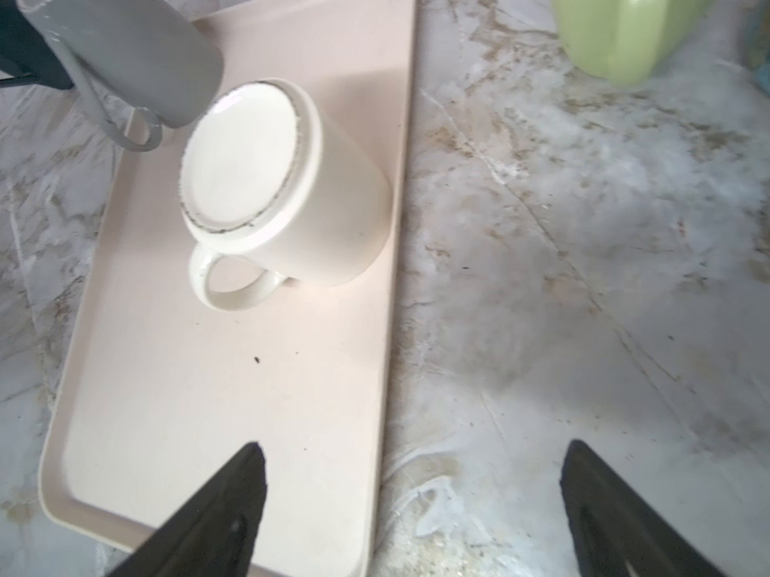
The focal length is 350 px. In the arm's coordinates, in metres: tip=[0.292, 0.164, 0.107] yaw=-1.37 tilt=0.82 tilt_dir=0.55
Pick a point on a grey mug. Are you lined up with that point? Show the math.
Grey mug: pixel (122, 40)
Going straight down, the gripper lands at: (480, 421)
Offset right in the image ≈ -0.221 m
Offset up in the image ≈ 0.223 m
Image right, in the arm's axes = (cos(yaw), sin(yaw)) = (cos(-1.37), sin(-1.37)) = (0.199, -0.980)
Image up, in the arm's axes = (-sin(yaw), cos(yaw)) = (0.980, 0.199)
Move = offset right · image right + offset up · image up = -0.221 · (0.199, -0.980) + 0.223 · (0.980, 0.199) = (0.175, 0.261) m
New position = tip + move = (0.292, 0.164) + (0.175, 0.261) = (0.467, 0.425) m
Length of the move = √(0.175² + 0.261²) = 0.314 m
Lined up (within 0.02 m)? 0.314 ≥ 0.02, so no
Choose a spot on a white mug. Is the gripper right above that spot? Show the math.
White mug: pixel (283, 189)
Going straight down, the gripper lands at: (480, 421)
Offset right in the image ≈ -0.062 m
Offset up in the image ≈ 0.088 m
Image right, in the arm's axes = (cos(yaw), sin(yaw)) = (cos(-1.37), sin(-1.37)) = (0.199, -0.980)
Image up, in the arm's axes = (-sin(yaw), cos(yaw)) = (0.980, 0.199)
Move = offset right · image right + offset up · image up = -0.062 · (0.199, -0.980) + 0.088 · (0.980, 0.199) = (0.074, 0.078) m
New position = tip + move = (0.292, 0.164) + (0.074, 0.078) = (0.366, 0.242) m
Length of the move = √(0.074² + 0.078²) = 0.108 m
Lined up (within 0.02 m)? 0.108 ≥ 0.02, so no
